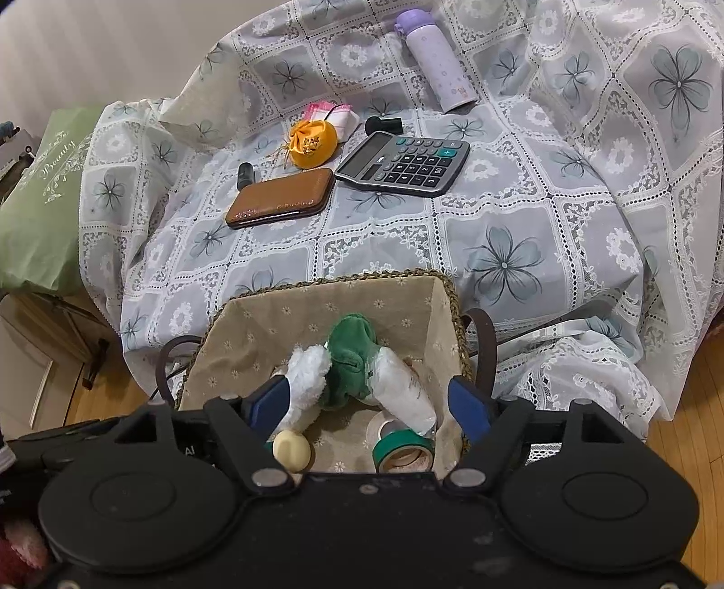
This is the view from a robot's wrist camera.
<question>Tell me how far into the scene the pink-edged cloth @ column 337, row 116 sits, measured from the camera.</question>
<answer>roughly 19.0 inches</answer>
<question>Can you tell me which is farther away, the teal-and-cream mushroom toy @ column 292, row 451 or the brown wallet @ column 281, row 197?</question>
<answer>the brown wallet</answer>
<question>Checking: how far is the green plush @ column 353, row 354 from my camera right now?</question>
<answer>roughly 11.0 inches</answer>
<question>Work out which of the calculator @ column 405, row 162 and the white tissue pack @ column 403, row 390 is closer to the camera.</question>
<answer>the white tissue pack</answer>
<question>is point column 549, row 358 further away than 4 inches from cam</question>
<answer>yes</answer>
